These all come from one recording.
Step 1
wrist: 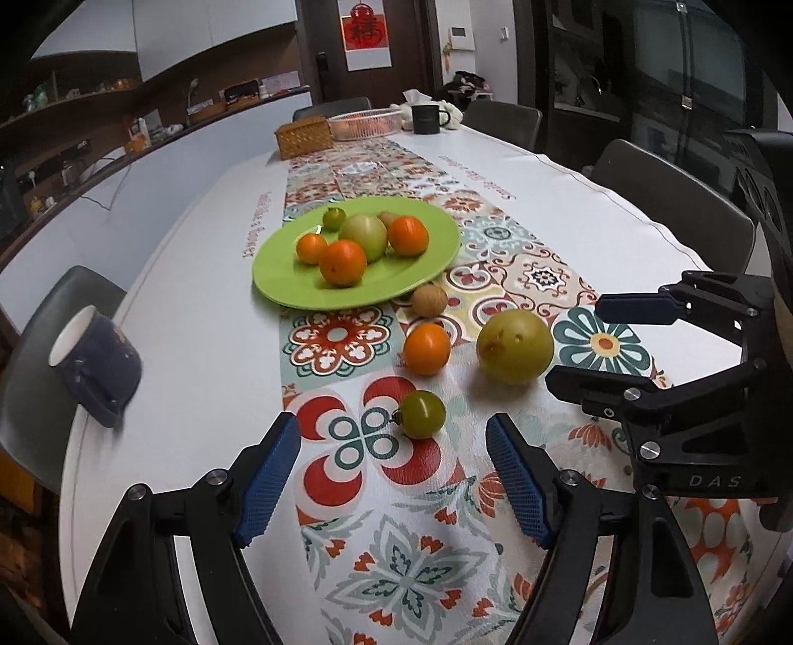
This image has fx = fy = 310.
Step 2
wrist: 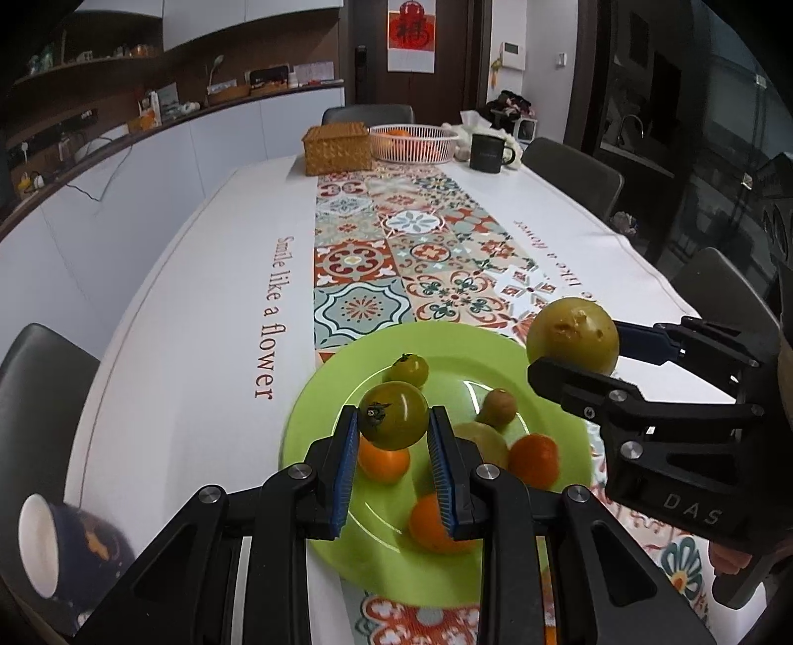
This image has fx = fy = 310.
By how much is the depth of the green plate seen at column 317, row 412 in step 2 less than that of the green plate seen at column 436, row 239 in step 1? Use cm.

8.9 cm

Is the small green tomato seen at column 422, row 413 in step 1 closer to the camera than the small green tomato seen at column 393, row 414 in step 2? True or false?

false

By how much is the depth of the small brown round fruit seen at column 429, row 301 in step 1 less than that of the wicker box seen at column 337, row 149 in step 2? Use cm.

36.0 cm

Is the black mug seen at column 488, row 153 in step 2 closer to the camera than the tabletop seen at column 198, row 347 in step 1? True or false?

false

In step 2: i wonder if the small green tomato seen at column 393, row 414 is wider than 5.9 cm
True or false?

false

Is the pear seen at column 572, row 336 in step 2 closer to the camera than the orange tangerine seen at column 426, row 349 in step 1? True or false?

true

